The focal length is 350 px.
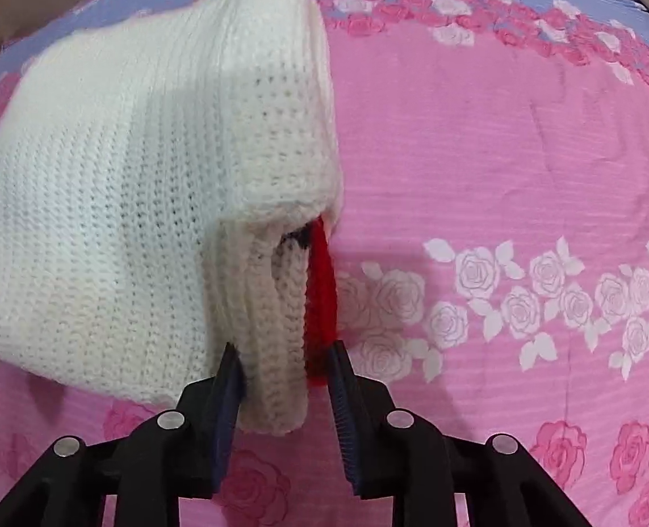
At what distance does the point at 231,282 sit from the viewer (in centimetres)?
10.1

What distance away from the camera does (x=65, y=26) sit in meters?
0.317

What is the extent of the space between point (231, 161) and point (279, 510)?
13.1 centimetres

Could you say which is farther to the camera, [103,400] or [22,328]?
[103,400]

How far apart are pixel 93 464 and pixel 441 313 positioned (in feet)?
0.435

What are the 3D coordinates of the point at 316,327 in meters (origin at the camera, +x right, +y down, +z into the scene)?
(-0.003, 0.022, 0.117)

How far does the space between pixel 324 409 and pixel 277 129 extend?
0.340 feet

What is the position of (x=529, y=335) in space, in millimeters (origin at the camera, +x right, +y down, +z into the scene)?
(91, 31, 132)

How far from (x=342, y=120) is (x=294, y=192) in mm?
108

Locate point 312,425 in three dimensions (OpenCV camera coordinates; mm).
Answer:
(-3, 64, 128)

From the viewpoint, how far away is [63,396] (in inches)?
5.20

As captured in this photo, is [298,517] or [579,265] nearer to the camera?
[298,517]

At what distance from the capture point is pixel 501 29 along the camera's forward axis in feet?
0.698

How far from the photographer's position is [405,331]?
0.139m

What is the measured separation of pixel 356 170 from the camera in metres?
0.168

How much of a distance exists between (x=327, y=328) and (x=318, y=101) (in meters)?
0.076

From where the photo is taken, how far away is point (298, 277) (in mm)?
110

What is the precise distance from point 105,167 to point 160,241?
0.140 ft

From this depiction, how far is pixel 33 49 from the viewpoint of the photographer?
1.015 feet

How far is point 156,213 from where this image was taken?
4.43 inches

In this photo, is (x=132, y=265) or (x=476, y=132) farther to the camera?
(x=476, y=132)
